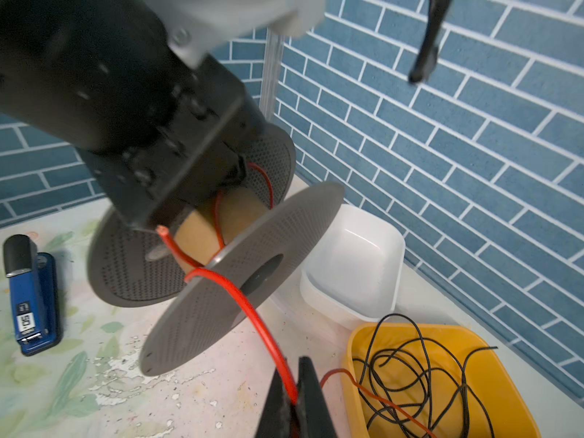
Question: Toward the grey spool at (x=276, y=242) in the image: is the yellow bin at (x=488, y=379) moved up or down?
Answer: up

Question: If the robot picked up the yellow bin at (x=488, y=379), would it need to carry it left or right to reach the grey spool at (x=276, y=242)?
Answer: left

Question: With the camera as the reference point, is the grey spool at (x=276, y=242) farther or closer than the yellow bin at (x=488, y=379)?
Answer: closer

